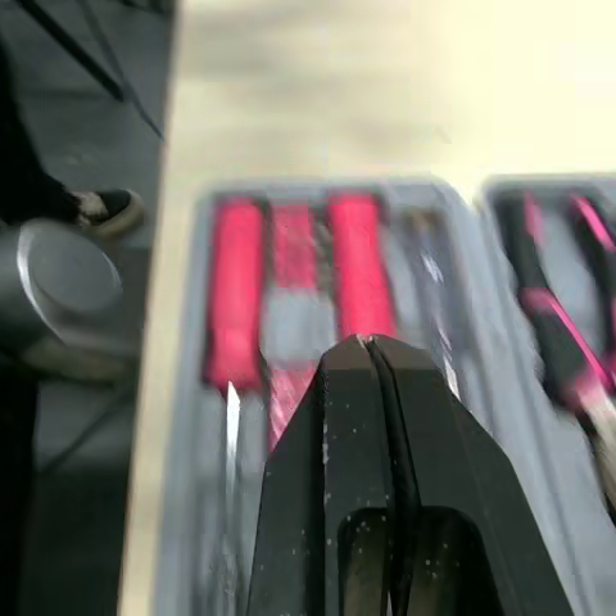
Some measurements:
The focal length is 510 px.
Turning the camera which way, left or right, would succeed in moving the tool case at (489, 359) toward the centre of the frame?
right

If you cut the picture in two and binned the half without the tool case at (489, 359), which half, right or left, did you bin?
left

